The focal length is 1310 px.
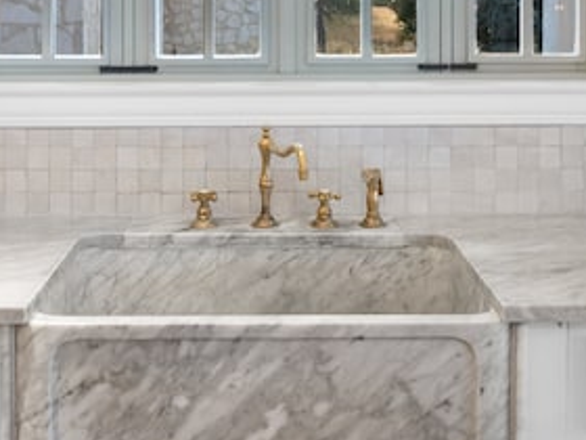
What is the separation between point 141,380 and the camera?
6.23 feet

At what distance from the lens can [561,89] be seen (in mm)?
2596

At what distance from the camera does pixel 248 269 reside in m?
2.44

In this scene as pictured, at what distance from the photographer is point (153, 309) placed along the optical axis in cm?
242

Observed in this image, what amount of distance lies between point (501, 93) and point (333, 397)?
0.93 metres

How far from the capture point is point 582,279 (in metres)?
2.04

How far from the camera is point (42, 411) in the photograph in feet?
6.18

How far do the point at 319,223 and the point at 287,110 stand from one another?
0.25 meters

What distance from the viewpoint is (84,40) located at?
2702 millimetres

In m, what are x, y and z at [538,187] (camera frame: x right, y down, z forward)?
(0.49, -0.06, 2.61)

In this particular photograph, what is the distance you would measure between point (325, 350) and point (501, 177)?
33.4 inches

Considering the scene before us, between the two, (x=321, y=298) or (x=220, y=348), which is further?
(x=321, y=298)

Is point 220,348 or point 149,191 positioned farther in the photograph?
point 149,191

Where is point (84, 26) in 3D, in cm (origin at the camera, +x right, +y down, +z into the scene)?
(-43, -40, 270)

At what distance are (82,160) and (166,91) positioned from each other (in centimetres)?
21

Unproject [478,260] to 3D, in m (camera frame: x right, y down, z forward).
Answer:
(0.31, 0.07, 2.19)

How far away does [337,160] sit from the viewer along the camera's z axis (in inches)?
102

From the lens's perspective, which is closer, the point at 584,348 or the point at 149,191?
the point at 584,348

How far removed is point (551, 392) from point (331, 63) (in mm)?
1018

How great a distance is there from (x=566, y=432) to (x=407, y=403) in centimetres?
24

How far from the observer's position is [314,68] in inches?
106
